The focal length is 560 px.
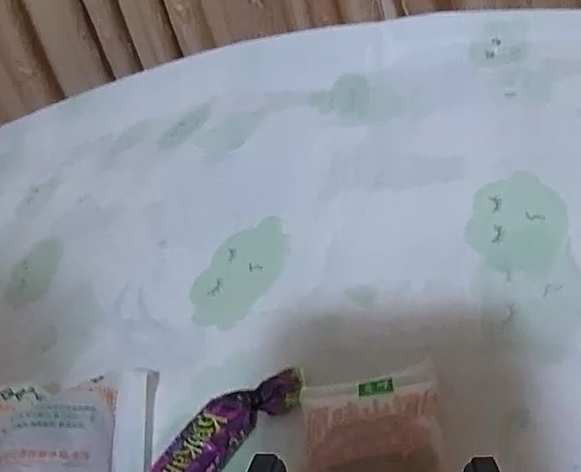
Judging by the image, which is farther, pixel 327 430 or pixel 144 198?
pixel 144 198

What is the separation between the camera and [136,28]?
0.923 metres

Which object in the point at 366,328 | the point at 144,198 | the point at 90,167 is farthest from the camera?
the point at 90,167

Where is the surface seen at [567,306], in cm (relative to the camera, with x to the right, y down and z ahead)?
(9.6, 2.3, 17.5)

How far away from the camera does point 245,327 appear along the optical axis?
0.218 m

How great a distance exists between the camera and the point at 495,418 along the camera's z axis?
14.9cm

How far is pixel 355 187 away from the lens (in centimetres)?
27.9

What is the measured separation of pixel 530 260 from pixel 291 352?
97 mm

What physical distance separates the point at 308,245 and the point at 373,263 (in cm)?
3.5

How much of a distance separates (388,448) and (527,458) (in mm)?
40

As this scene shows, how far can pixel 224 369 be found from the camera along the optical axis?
0.202 meters

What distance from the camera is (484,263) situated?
20.5 centimetres

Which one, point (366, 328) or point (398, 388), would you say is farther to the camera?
point (366, 328)

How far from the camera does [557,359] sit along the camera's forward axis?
0.519ft

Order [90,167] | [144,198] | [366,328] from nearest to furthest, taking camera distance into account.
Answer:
[366,328]
[144,198]
[90,167]

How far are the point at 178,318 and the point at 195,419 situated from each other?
69mm

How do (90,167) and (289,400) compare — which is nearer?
(289,400)

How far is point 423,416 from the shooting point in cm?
15.2

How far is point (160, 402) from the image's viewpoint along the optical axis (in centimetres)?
19.8

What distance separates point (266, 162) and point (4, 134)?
0.396m

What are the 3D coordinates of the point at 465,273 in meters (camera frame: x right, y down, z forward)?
(0.066, 0.014, 0.203)

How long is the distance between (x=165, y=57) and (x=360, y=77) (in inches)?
24.58

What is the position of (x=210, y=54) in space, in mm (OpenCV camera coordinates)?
(-72, -158, 463)
